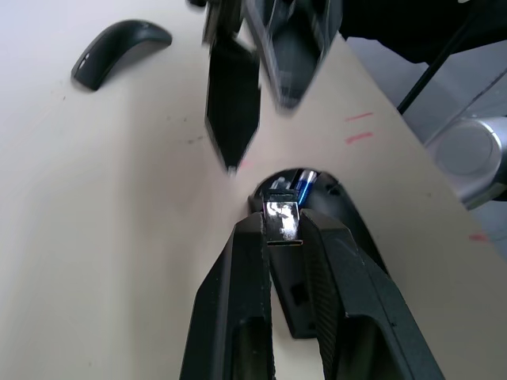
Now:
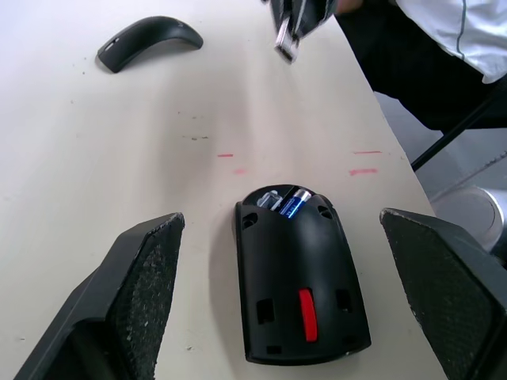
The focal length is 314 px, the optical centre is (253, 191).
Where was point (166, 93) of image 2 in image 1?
[151, 100]
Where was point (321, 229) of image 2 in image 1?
[332, 207]
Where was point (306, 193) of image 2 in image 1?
[311, 174]
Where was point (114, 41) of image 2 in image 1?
[85, 58]
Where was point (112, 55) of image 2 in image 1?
[87, 73]
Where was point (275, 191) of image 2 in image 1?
[282, 178]
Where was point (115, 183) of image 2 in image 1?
[128, 203]
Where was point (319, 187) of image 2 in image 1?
[321, 162]
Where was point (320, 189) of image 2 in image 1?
[323, 165]
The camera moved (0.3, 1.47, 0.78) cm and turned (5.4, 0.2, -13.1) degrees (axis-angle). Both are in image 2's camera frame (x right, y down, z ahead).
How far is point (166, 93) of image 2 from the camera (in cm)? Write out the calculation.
Match in image 1: (151, 100)
Lens distortion: small
With the camera's turn undone = (151, 100) rotated by (-5.4, -0.2, 13.1) degrees = (172, 111)
Shift in y = 111 - 93 = 18 px
Pixels from centre = 111 - 191 = -80 px
Depth = (focal length · move down - pixels from centre · move ahead) / shift = (314 · 1.47 - (-80) · 0.78) / 18 = (461.58 - (-62.4)) / 18 = 523.98 / 18 = 29.1 cm
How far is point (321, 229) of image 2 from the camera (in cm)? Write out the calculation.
Match in image 1: (332, 207)
Lens distortion: small
With the camera's turn undone = (332, 207) rotated by (-5.4, -0.2, 13.1) degrees = (323, 254)
Shift in y = 254 - 229 = 25 px
Pixels from centre = 254 - 191 = 63 px
Depth = (focal length · move down - pixels from centre · move ahead) / shift = (314 · 1.47 - 63 · 0.78) / 25 = (461.58 - 49.14) / 25 = 412.44 / 25 = 16.5 cm
